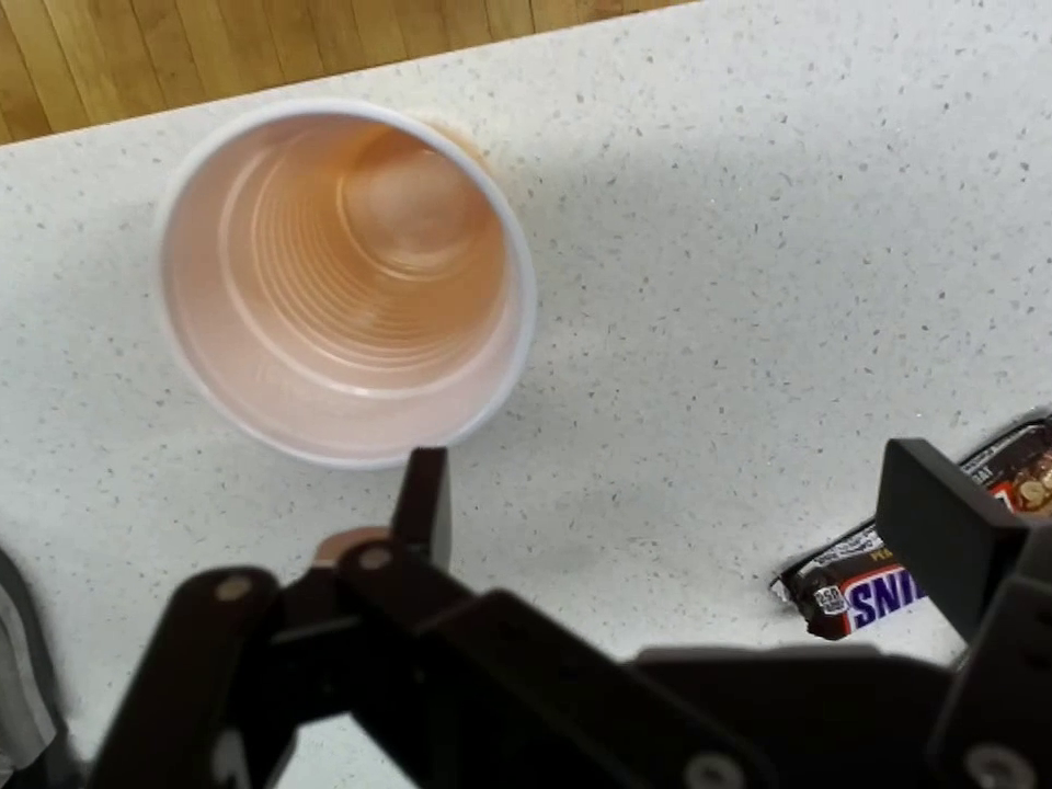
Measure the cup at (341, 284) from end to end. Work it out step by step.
Real size ≈ 9.1 cm
Edge pixels: (158, 284), (534, 284)
Apparent size = 534 - 158 = 376 px
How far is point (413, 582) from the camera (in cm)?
10.5
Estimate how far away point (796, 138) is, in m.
0.283
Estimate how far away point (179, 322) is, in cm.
19.9
